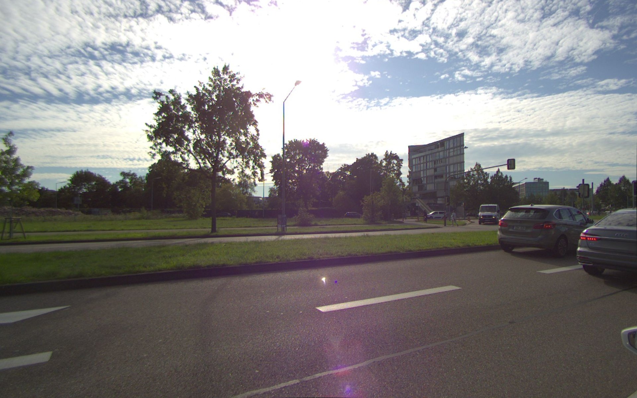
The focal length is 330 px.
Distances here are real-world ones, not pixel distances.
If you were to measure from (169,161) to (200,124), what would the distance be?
350 centimetres

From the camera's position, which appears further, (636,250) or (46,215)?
(46,215)

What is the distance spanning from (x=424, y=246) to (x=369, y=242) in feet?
5.59

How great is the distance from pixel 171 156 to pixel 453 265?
20050mm

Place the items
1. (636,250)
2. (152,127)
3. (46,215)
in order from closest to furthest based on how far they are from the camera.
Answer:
(636,250), (152,127), (46,215)

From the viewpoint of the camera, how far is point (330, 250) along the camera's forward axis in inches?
347

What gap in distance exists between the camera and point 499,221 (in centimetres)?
1083

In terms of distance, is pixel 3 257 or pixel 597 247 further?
pixel 3 257

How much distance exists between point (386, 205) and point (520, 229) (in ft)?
107

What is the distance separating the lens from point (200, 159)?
2209 centimetres

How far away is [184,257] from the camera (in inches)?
295

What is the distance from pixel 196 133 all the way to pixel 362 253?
16131mm

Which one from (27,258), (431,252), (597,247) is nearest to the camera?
(597,247)

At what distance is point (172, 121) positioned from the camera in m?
21.8

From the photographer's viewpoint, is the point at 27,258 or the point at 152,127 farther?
the point at 152,127

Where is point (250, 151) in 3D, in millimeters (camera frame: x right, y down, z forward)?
(-4826, -3351, 22579)

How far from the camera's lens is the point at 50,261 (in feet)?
22.6

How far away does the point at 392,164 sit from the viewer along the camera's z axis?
77.2 m

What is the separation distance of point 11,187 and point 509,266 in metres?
22.6

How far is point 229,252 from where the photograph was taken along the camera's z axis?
27.0 ft

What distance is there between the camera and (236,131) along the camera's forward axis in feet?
72.1

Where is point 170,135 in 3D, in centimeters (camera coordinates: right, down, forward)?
(-999, -421, 2162)

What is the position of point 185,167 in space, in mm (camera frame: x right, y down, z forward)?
(-9394, -2267, 22685)
